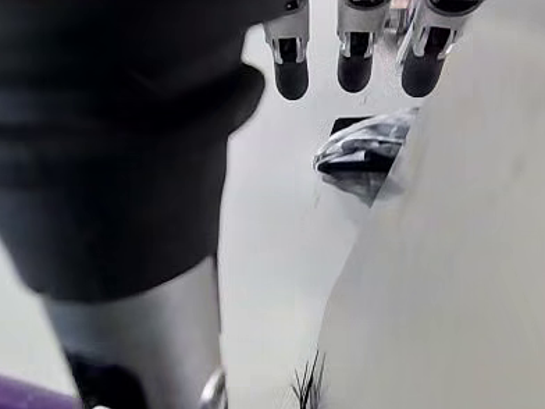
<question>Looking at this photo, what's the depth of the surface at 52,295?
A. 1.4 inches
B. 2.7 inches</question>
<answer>B</answer>
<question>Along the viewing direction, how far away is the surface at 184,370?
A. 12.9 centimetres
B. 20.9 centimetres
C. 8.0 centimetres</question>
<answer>C</answer>
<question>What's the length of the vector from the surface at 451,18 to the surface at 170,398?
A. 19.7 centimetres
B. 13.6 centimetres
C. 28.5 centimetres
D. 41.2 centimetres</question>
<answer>B</answer>
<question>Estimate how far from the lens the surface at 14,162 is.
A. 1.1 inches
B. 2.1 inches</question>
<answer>B</answer>
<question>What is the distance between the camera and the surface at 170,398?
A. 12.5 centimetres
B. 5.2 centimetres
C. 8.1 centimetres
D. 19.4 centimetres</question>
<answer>C</answer>
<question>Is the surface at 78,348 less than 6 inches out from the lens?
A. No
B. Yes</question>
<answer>B</answer>
